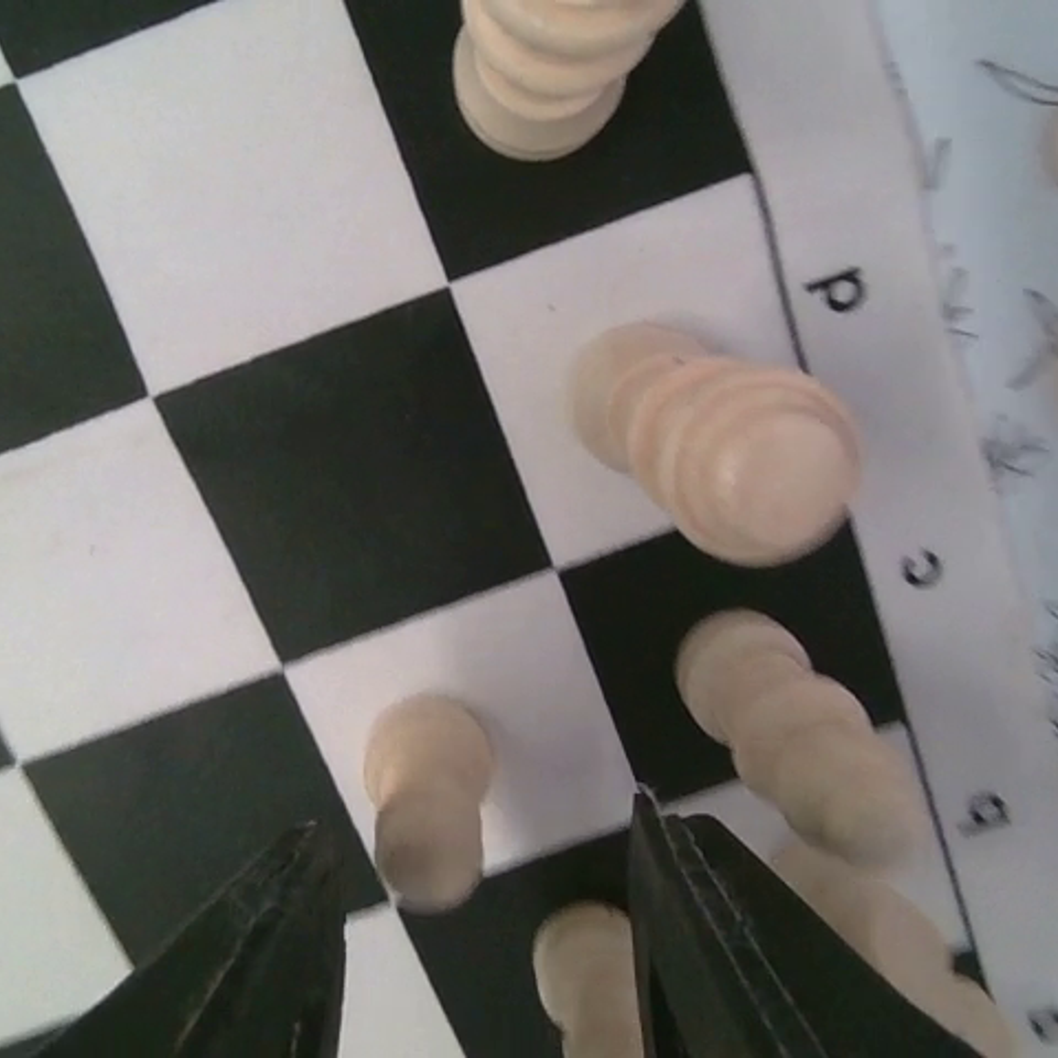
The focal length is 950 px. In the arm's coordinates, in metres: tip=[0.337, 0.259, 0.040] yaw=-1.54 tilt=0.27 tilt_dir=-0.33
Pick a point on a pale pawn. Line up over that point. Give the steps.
Pale pawn: at (428, 805)
Where the gripper would land: (497, 808)
Gap right in the image: about -0.008 m
Gap up in the image: about 0.002 m
Image right, in the arm's axes = (cos(yaw), sin(yaw)) = (cos(-1.54), sin(-1.54)) = (0.031, -1.000)
Image up, in the arm's axes = (-sin(yaw), cos(yaw)) = (1.000, 0.031)
Move = gap right * image right + gap up * image up = -0.008 * (0.031, -1.000) + 0.002 * (1.000, 0.031) = (0.002, 0.008) m
New position = tip + move = (0.337, 0.259) + (0.002, 0.008) = (0.339, 0.267) m
Length of the move = sqrt(0.002^2 + 0.008^2) = 0.008 m
Lined up to begin with (within 0.02 m)? 0.008 < 0.02, so yes
